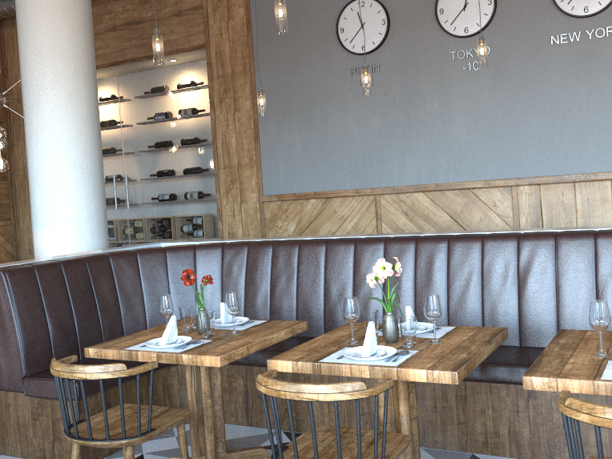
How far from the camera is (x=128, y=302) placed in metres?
5.01

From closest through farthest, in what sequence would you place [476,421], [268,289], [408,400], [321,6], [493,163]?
[408,400] → [476,421] → [268,289] → [493,163] → [321,6]

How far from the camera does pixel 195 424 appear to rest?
12.5 feet

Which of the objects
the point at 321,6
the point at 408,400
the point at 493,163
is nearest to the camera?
the point at 408,400

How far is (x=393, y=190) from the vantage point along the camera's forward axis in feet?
22.4

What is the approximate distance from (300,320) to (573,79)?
10.6 ft

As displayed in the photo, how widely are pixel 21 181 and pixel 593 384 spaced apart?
8.49 meters

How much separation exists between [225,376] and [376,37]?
3762mm

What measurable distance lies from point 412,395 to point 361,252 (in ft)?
5.03

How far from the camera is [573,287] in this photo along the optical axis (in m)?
4.04

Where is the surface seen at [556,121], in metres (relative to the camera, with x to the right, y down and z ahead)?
(2.17, -0.94, 6.14)

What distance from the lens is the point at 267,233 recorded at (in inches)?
300

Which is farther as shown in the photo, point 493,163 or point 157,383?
point 493,163

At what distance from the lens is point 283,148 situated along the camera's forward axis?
7463 millimetres

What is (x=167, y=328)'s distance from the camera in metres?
3.58

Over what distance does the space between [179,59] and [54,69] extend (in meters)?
2.66

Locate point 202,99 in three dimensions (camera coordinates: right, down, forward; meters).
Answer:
(-1.17, -1.46, 7.95)

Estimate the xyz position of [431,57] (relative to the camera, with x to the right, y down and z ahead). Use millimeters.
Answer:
(1177, -1617, 6622)

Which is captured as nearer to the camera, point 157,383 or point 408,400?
point 408,400

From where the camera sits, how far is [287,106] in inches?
291

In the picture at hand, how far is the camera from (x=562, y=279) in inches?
160

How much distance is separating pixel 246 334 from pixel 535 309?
1686 mm

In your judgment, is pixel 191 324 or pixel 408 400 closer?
pixel 408 400
